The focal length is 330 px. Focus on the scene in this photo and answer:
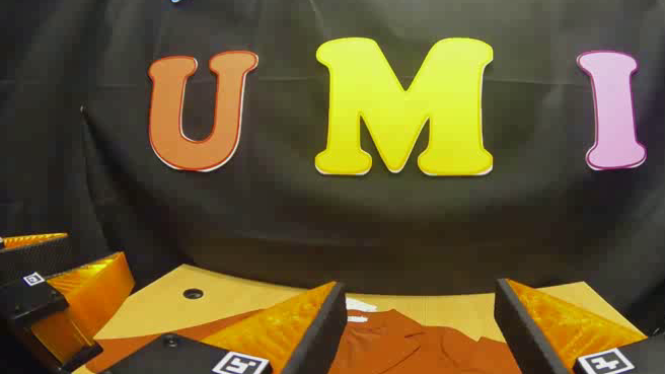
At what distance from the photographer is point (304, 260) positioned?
2.390 ft

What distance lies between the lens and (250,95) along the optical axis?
639 millimetres

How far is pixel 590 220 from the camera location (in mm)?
541

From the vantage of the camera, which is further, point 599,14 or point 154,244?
point 154,244

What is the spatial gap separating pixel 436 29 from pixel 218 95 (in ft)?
1.55

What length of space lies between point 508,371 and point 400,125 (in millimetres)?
520

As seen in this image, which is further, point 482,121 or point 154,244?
point 154,244

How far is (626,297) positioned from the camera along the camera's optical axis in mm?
568

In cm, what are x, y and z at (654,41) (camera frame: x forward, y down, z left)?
(35.9, -33.4, -65.9)

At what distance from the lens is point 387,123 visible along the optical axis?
582 millimetres

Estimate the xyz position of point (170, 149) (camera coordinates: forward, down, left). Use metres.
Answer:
(0.678, -0.078, 0.376)

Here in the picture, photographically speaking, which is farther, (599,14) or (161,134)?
(161,134)

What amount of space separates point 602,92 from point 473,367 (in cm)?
62.2

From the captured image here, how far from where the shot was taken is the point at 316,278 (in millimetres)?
738

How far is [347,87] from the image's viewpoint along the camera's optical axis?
58.0 centimetres

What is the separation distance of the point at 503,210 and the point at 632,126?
13.86 inches

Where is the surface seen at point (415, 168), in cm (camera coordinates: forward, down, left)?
(59.8, -3.8, -15.5)

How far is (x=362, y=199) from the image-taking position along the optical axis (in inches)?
25.43

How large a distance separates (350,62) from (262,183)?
0.34m

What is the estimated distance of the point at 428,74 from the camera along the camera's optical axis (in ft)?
1.75

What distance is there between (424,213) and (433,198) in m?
0.04
